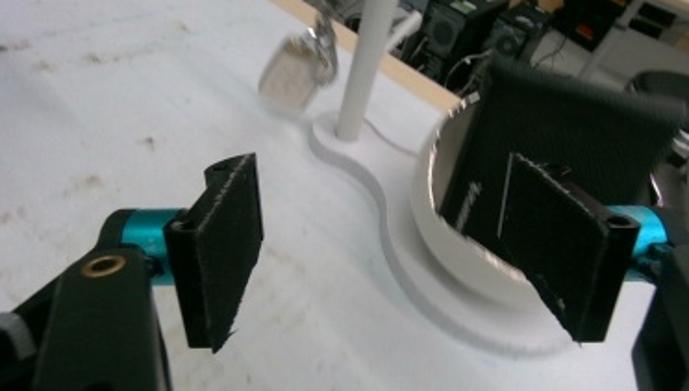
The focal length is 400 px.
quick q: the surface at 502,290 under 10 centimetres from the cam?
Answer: No
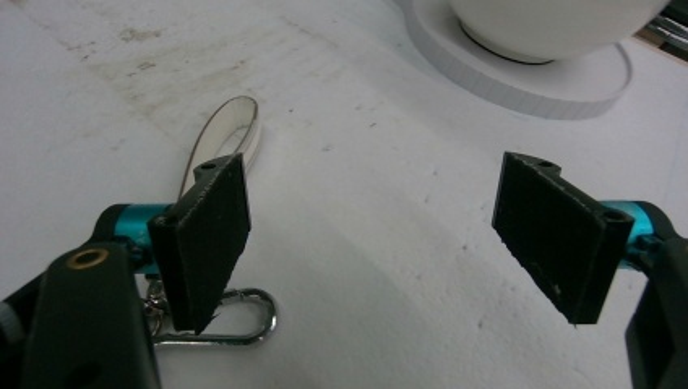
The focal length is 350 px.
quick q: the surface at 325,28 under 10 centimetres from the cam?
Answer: No
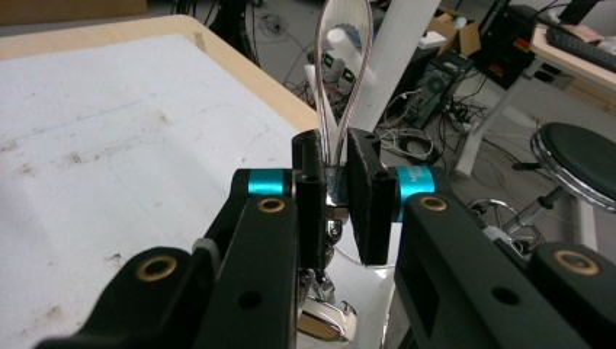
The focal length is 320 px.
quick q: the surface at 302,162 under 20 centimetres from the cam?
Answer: Yes
